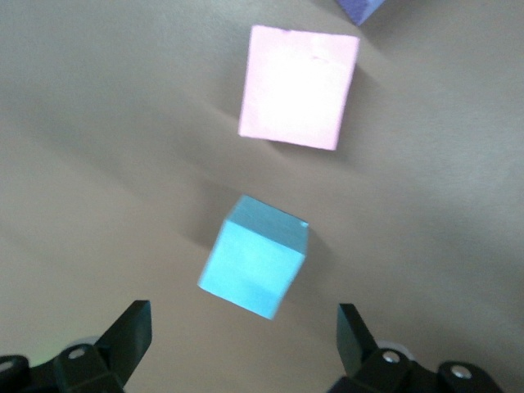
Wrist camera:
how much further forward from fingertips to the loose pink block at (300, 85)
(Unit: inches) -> 1.2 inches
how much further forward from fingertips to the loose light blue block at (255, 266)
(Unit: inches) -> 2.3 inches
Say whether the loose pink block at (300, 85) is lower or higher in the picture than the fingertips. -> Higher
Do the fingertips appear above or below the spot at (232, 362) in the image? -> Above
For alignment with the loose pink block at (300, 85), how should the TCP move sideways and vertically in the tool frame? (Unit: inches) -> Right: 1.2 inches; up: 5.0 inches
